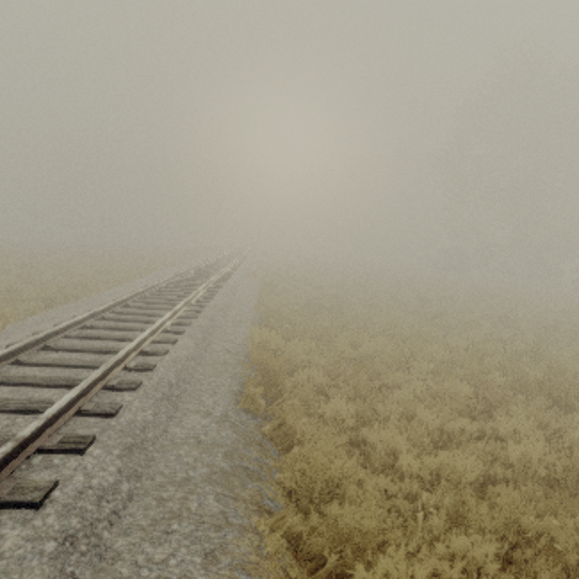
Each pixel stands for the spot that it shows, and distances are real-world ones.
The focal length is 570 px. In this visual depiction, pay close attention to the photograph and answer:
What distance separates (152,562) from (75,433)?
2236 mm

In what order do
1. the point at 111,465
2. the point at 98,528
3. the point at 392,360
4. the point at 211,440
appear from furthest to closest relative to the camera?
the point at 392,360 → the point at 211,440 → the point at 111,465 → the point at 98,528

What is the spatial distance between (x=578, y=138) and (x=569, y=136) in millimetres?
759

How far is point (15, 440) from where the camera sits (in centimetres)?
504

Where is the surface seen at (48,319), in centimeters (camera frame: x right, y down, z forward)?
(-540, 77, 1342)

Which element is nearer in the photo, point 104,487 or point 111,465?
point 104,487

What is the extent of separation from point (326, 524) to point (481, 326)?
14058 mm

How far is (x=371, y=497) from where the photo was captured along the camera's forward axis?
17.5 feet

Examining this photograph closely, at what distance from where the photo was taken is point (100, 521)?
14.2 ft

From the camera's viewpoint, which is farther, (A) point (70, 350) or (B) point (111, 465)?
(A) point (70, 350)

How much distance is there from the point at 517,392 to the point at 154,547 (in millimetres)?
7882

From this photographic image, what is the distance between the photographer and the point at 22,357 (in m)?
8.80

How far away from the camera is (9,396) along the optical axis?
7052 mm

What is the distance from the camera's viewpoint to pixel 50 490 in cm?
455

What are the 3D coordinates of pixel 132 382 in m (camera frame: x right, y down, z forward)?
(-2.09, 1.29, 7.80)

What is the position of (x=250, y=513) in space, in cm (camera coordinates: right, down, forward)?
(-33, 199, 488)

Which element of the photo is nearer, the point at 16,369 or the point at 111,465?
the point at 111,465

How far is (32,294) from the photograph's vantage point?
17.8 meters

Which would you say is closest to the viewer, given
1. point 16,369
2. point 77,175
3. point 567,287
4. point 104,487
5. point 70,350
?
point 104,487

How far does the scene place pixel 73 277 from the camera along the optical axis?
23.5 m
